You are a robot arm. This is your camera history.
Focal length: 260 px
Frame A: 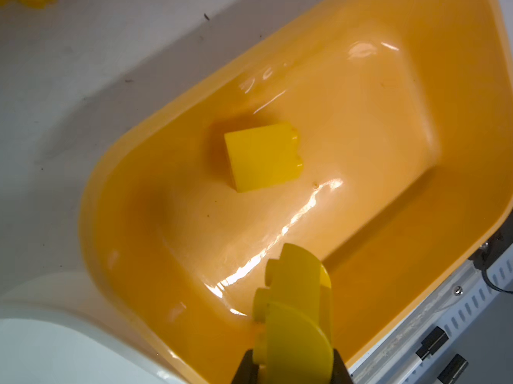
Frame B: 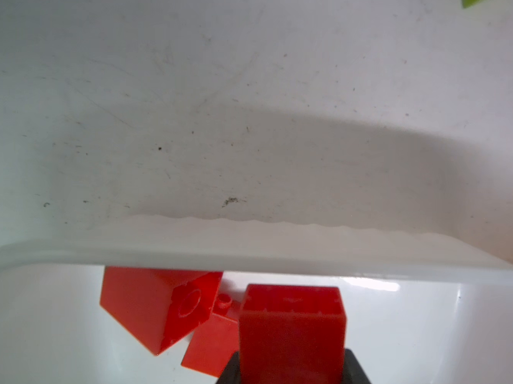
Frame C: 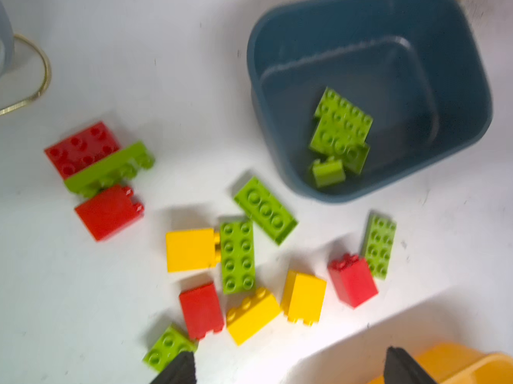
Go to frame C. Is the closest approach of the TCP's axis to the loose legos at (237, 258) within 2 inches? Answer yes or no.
No.
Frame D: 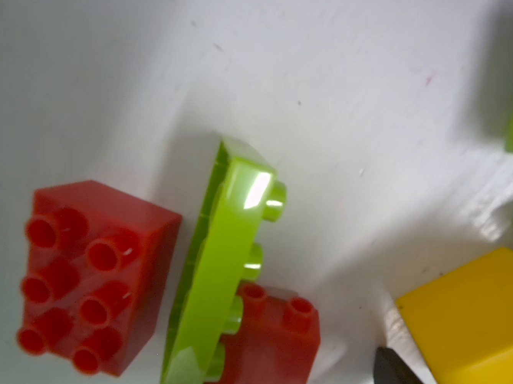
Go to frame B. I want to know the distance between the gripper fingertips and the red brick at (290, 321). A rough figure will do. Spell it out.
One inch.
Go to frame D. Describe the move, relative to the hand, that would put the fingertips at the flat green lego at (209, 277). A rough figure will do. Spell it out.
One inch to the left, then two inches up, then one inch back.
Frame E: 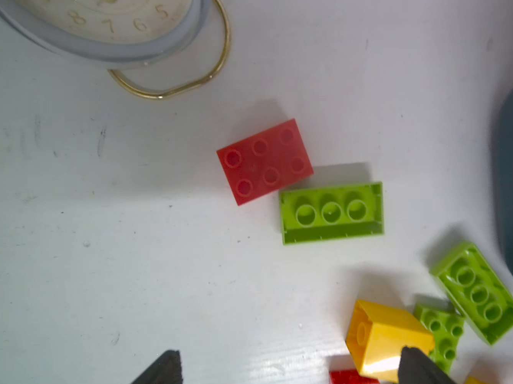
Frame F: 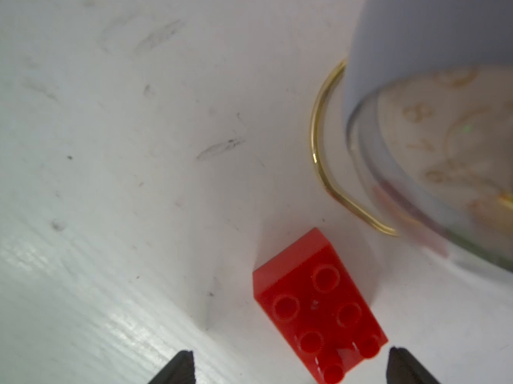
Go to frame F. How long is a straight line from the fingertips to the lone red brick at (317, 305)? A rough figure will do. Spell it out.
One inch.
